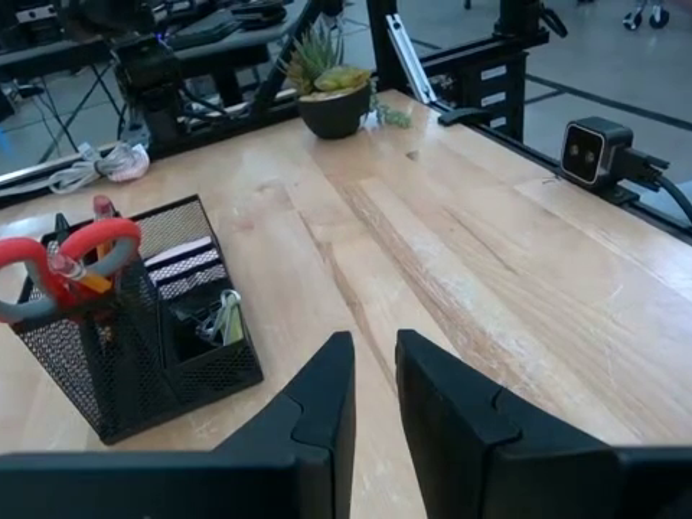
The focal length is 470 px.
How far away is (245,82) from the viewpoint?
4.067 ft

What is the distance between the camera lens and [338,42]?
62.7 cm

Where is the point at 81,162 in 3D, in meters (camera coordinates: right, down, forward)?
(-0.408, -0.150, 0.699)

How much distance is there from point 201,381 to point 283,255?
15.7cm

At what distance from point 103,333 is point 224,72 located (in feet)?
3.506

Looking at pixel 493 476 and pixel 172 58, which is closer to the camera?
pixel 493 476

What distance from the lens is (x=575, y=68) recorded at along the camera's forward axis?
3.401 metres

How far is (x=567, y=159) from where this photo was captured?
1.378 ft

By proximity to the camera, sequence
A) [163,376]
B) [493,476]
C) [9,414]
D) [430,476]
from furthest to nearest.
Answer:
[9,414] → [163,376] → [430,476] → [493,476]

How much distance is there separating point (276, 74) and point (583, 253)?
0.532 metres

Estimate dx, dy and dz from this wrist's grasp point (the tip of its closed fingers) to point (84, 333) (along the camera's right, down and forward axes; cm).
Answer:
(-13.6, 1.7, 11.5)

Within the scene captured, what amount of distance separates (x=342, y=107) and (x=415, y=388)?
0.541 m

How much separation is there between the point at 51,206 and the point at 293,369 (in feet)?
1.668

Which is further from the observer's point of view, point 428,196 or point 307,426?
point 428,196

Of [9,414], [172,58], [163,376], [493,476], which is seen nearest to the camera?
[493,476]

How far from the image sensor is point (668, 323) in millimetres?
278

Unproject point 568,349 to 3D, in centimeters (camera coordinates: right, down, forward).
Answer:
(12.9, 5.3, 27.6)

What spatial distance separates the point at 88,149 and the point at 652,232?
2.301 feet

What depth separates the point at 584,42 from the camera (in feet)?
12.617

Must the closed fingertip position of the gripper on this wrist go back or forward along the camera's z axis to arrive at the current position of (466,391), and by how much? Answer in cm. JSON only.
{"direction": "back", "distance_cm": 3.6}

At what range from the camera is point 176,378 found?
0.898 ft

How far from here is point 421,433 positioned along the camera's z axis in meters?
0.086

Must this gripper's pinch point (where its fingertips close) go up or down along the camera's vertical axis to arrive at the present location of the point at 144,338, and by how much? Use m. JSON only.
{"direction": "down", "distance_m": 0.023}

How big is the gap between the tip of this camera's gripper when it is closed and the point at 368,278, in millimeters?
255

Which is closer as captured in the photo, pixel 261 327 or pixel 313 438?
pixel 313 438

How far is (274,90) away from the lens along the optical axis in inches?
28.11

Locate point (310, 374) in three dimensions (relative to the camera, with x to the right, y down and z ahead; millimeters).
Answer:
(-6, 20, 81)
